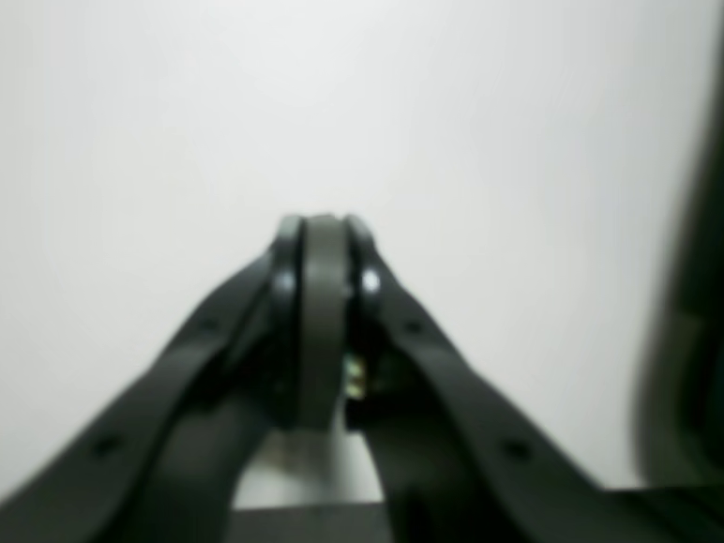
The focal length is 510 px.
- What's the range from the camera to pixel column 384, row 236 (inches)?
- Around 5.4 in
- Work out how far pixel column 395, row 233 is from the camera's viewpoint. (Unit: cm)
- Around 13.8 cm
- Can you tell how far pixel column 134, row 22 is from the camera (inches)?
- Around 4.6 in
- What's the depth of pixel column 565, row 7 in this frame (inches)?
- Around 5.3 in
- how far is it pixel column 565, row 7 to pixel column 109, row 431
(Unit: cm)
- Around 14.1 cm
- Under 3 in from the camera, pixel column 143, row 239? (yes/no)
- No
